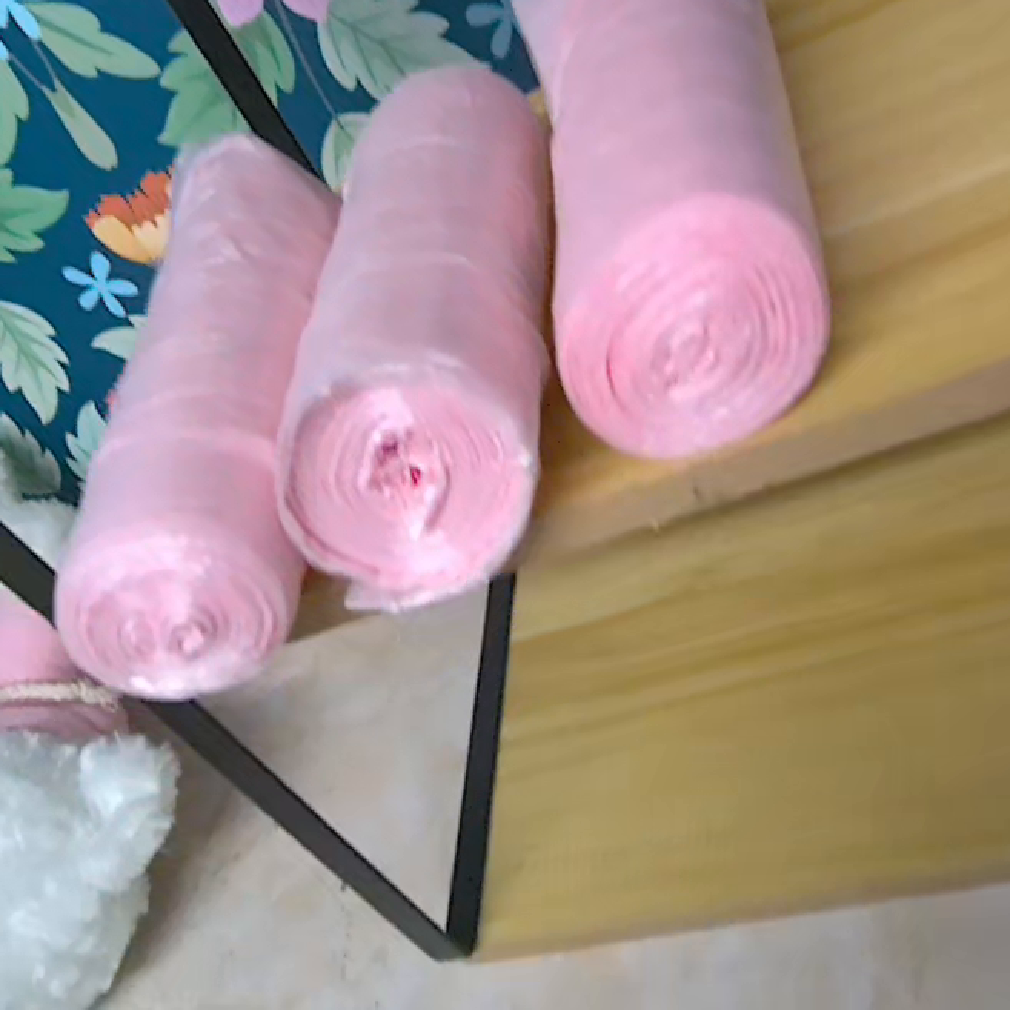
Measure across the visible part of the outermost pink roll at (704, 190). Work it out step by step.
Physical size ≈ 4.3 cm
Endpoints: (556, 208), (805, 178)
Size in pixels = √((805 − 556)² + (208 − 178)²) = 251 px
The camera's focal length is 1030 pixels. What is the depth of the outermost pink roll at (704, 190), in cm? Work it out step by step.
Distance from the camera = focal length × physical size ÷ size in pixels = 1030 × 4.3 ÷ 251 = 17.6 cm
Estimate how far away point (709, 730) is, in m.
0.357
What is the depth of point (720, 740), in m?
0.353
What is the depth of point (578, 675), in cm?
40.3
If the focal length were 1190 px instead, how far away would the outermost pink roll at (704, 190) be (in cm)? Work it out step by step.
Distance from the camera = focal length × physical size ÷ size in pixels = 1190 × 4.3 ÷ 251 = 20.4 cm
